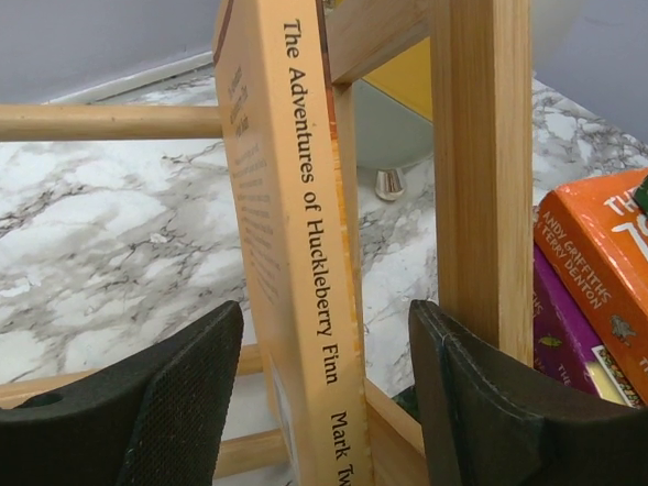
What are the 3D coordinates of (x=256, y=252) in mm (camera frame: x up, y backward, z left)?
(-4, -181, 25)

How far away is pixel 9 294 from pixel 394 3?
10.43 inches

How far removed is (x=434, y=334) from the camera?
0.111m

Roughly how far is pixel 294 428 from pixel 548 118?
508 millimetres

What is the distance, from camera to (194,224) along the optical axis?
1.122ft

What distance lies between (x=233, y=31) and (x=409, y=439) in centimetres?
15.4

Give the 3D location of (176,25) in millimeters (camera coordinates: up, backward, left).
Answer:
(207, -462, 140)

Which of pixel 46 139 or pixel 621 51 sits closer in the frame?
pixel 46 139

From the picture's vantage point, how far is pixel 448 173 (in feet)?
0.439

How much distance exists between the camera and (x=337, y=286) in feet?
0.431

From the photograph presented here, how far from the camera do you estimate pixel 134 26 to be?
0.433 meters

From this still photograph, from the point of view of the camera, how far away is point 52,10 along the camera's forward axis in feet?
1.237

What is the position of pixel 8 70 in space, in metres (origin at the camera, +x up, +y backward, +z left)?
(0.133, -0.379, 0.243)

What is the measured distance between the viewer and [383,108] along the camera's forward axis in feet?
1.089

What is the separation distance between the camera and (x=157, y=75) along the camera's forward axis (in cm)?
46.4

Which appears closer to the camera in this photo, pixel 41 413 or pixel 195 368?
pixel 41 413

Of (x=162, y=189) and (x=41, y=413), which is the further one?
(x=162, y=189)

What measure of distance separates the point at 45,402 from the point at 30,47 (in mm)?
400

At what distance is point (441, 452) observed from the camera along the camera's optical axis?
0.101 metres

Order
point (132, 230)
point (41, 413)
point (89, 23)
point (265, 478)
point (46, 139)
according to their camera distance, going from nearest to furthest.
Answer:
point (41, 413) → point (46, 139) → point (265, 478) → point (132, 230) → point (89, 23)

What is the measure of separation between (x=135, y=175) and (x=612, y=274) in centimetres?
32.2

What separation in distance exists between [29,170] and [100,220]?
7.0 centimetres

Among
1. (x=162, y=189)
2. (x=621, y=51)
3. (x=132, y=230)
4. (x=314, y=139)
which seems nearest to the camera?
(x=314, y=139)
